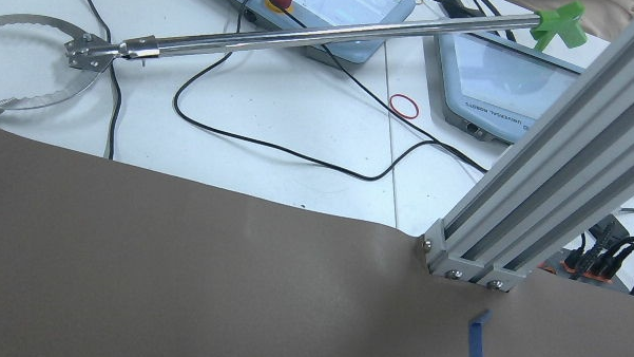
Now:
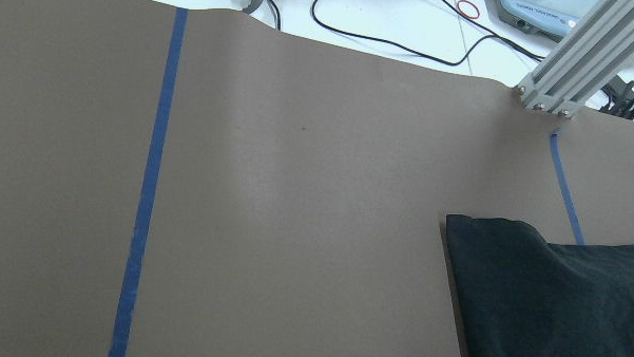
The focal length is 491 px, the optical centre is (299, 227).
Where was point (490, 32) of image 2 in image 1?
[429, 136]
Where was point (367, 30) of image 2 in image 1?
[251, 128]
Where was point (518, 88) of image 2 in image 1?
[423, 240]
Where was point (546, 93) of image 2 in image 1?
[463, 256]
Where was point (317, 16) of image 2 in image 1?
[180, 107]
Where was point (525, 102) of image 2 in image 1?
[432, 266]
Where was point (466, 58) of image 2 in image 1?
[391, 170]
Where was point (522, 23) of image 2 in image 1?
[474, 128]
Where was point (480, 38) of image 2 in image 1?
[415, 144]
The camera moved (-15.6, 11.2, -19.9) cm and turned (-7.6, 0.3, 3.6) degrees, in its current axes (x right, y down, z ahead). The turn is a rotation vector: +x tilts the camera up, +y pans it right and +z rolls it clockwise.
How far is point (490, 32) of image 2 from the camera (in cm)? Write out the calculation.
Same point in image 1: (429, 136)
Lens distortion: small
Corrected for the turn = (429, 136) rotated by (7.6, -0.3, -3.6) degrees = (423, 58)
Parallax in x = 423 - 490 = -67 px
Pixels from centre = 423 - 299 = 124 px
Depth = (focal length * move right - pixels from centre * move ahead) / parallax = (491 * (-15.6) - 124 * (-19.9)) / (-67) = (-7659.6 - (-2467.6)) / (-67) = -5192 / (-67) = 77.5 cm
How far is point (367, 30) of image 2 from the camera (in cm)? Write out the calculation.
Same point in image 1: (251, 128)
Lens distortion: small
Corrected for the turn = (251, 128) rotated by (7.6, -0.3, -3.6) degrees = (238, 61)
Parallax in x = 238 - 367 = -129 px
Pixels from centre = 238 - 299 = -61 px
Depth = (focal length * move right - pixels from centre * move ahead) / parallax = (491 * (-15.6) - (-61) * (-19.9)) / (-129) = (-7659.6 - 1213.9) / (-129) = -8873.5 / (-129) = 68.8 cm
